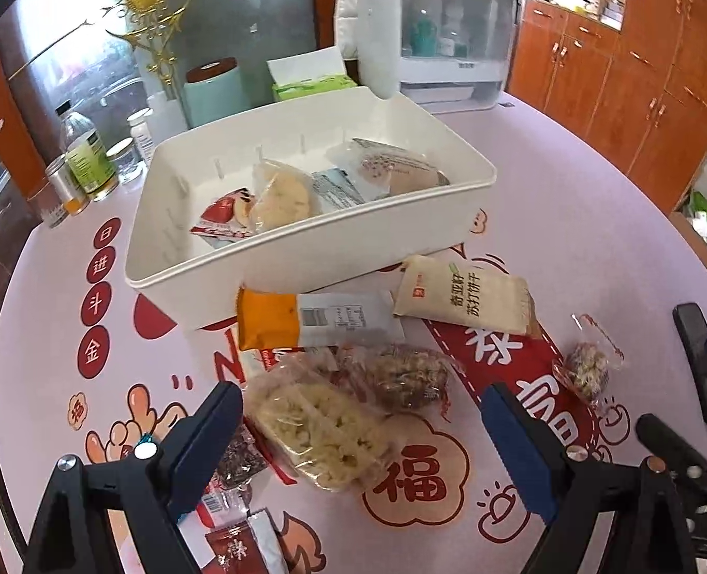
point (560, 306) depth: 261 mm
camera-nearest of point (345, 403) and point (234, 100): Point (345, 403)
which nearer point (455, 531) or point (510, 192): Point (455, 531)
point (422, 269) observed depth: 272 mm
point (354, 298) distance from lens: 245 mm
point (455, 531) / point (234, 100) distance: 587 mm
